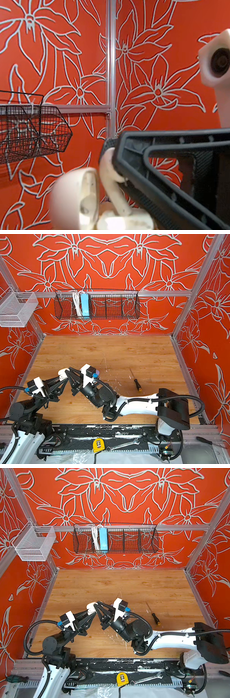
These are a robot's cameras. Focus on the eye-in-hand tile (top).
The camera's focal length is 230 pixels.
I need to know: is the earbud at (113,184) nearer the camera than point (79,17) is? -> yes
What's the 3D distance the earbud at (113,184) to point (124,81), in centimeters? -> 93.8cm
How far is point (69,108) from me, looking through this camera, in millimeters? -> 862mm
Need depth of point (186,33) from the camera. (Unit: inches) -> 33.5in
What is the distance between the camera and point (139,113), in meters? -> 0.985m
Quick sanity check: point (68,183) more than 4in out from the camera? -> no
